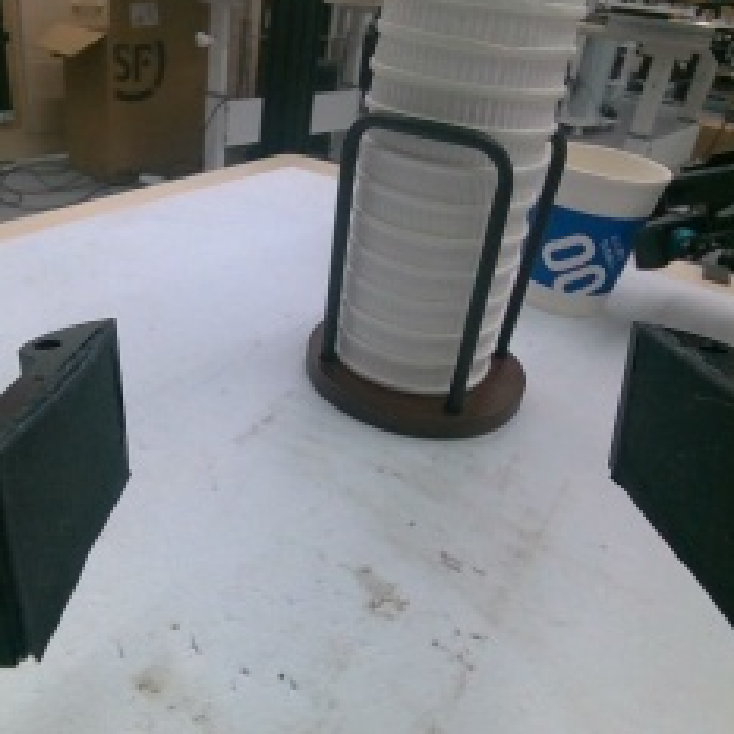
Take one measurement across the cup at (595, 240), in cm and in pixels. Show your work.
Real size ≈ 10.7 cm
Edges: (573, 314), (622, 151)
Size in pixels = √((622 − 573)² + (314 − 151)²) = 170 px
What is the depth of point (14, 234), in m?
0.445
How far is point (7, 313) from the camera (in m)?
0.355
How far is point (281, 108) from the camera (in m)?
1.485
